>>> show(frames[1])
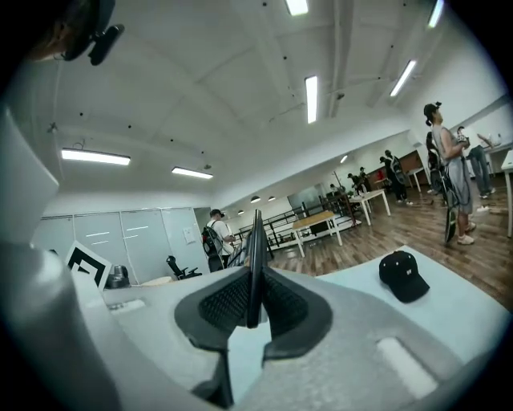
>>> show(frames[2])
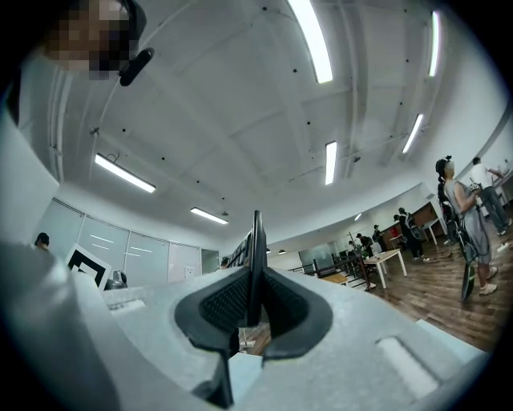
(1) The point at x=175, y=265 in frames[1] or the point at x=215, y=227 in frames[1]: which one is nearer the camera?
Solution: the point at x=215, y=227 in frames[1]
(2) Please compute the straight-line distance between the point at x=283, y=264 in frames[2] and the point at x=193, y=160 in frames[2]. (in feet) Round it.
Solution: ~22 feet
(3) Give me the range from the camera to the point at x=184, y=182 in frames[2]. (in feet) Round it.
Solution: ~10 feet
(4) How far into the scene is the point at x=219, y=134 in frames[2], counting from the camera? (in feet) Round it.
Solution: ~7 feet
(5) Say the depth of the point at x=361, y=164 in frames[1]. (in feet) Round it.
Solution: ~16 feet
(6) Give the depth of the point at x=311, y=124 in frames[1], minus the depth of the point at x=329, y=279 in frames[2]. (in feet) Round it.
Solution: 3 feet
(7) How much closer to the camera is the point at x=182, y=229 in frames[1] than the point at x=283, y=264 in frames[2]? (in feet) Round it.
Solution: 11 feet
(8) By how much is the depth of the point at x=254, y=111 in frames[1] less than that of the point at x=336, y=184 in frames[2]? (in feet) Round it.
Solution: 4 feet
